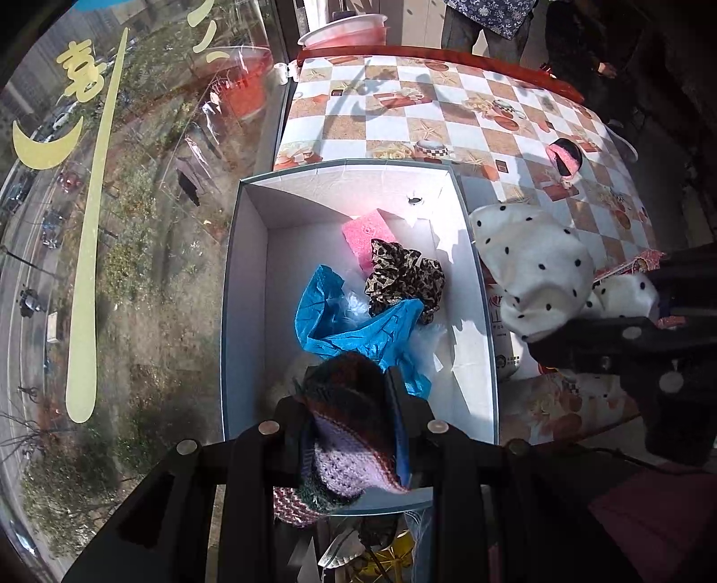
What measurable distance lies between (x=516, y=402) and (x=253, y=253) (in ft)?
1.079

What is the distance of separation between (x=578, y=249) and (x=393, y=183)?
219 mm

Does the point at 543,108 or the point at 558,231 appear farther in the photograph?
the point at 543,108

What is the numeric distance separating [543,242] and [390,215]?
0.833 feet

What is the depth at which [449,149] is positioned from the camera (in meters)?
0.344

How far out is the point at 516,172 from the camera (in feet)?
1.092

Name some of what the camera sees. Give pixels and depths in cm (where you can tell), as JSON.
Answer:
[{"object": "leopard-print scrunchie", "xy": [403, 278], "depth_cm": 25.4}, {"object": "pink sponge block", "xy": [365, 233]}, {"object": "crumpled blue plastic bag", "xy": [353, 331]}, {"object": "open box", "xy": [251, 287], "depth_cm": 25.6}, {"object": "window glass", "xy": [112, 224]}]

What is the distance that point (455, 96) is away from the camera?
378 mm

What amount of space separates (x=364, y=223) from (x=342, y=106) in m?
0.256

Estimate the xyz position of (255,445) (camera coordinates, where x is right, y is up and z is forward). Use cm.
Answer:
(-2.9, -4.1, 7.1)

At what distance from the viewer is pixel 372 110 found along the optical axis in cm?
36.9

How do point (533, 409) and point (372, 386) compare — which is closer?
point (372, 386)

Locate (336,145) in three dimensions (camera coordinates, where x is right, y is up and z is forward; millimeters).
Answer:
(-23, 233, 351)

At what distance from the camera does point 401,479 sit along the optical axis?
7.1 centimetres

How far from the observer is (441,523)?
1.79 inches

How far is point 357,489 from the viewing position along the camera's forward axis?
3.21 inches

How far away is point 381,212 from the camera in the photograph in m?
0.303

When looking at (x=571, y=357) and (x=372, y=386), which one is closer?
(x=571, y=357)
